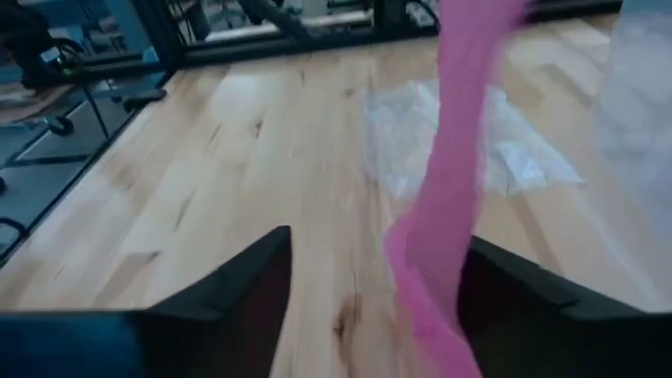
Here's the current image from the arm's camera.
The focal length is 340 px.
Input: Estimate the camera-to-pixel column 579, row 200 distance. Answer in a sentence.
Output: From the lens, pixel column 579, row 200 is about 9.6 in away.
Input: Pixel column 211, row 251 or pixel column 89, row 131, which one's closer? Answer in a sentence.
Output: In the comparison between pixel column 89, row 131 and pixel column 211, row 251, the closer to the camera is pixel column 211, row 251.
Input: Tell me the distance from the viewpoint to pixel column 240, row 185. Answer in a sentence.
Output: In camera coordinates, pixel column 240, row 185 has a depth of 12.3 in.
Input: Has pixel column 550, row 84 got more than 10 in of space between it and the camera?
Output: yes
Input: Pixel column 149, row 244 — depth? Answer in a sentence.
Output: Pixel column 149, row 244 lies at roughly 10.7 in from the camera.
